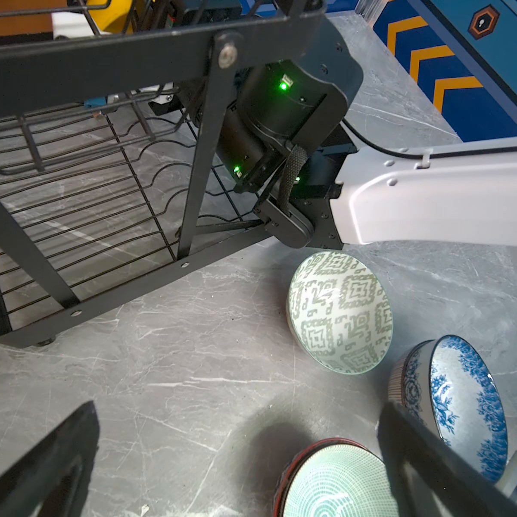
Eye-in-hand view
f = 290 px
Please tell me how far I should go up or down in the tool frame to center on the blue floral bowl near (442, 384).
18.0 centimetres down
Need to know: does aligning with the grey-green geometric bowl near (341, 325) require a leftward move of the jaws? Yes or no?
no
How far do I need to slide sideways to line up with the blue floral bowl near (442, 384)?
22.7 centimetres right
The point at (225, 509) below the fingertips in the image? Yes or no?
yes
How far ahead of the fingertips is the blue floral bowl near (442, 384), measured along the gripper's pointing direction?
16.3 centimetres
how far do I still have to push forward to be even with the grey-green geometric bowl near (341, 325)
20.9 centimetres
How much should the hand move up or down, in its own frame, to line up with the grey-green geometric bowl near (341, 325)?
13.9 centimetres down
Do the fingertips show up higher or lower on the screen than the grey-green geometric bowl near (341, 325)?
lower
